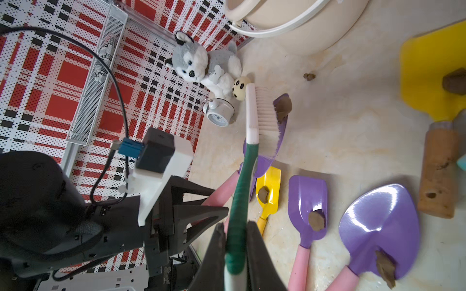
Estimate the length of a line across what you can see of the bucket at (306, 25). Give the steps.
Actual span ≈ 20.5 cm
Opposite edges: (231, 27), (350, 27)
Span in the image = 350 - 231 = 119 px
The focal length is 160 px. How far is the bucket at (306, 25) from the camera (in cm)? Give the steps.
Depth = focal length · actual span / span in the image = 160 · 20.5 / 119 = 27.6 cm
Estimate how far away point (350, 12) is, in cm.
26.1
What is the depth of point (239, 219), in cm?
8.8
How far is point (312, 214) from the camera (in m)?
0.253
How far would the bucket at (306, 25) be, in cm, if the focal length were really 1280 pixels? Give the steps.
Depth = focal length · actual span / span in the image = 1280 · 20.5 / 119 = 220.5 cm
